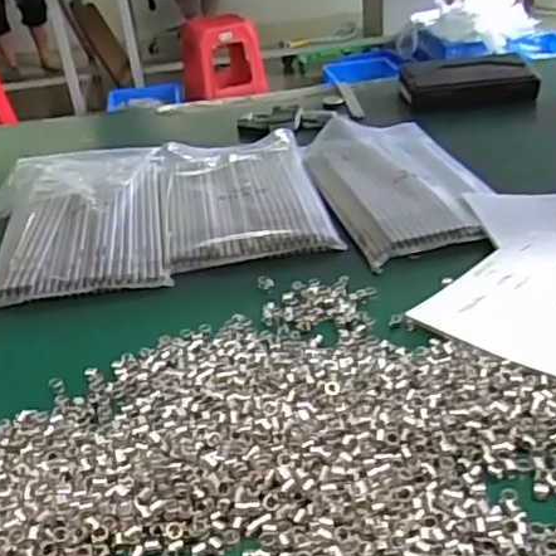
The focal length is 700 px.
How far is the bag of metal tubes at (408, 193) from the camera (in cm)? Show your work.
Opposite edges: (338, 115), (430, 250)
Actual size ≈ 19.5 cm
Apparent size = √((430 − 338)² + (250 − 115)²) = 163 px
Distance from the camera = focal length × actual size / apparent size = 700 × 19.5 / 163 = 83.7 cm
